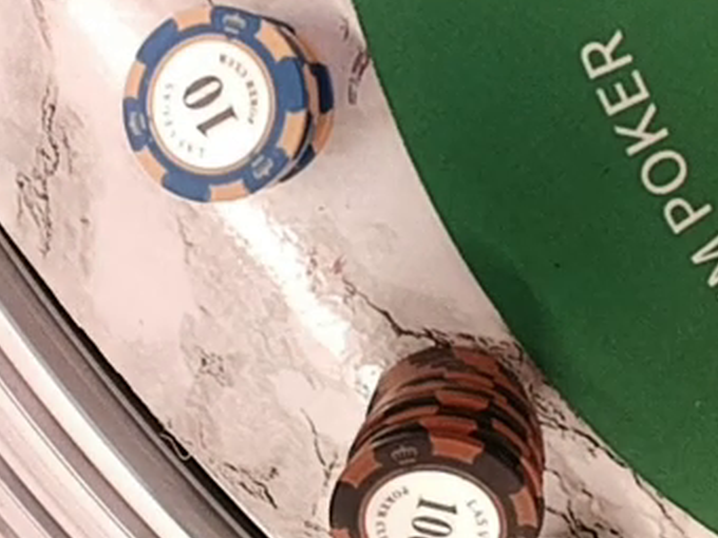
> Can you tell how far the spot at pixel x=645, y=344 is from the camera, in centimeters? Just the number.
15.8
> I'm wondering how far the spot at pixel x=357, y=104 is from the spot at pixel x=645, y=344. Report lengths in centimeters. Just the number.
8.6
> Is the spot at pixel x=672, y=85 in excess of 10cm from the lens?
yes
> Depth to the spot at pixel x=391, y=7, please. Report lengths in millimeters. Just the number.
151
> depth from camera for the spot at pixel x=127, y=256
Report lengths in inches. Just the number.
7.0
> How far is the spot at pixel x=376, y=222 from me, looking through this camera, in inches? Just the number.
6.5
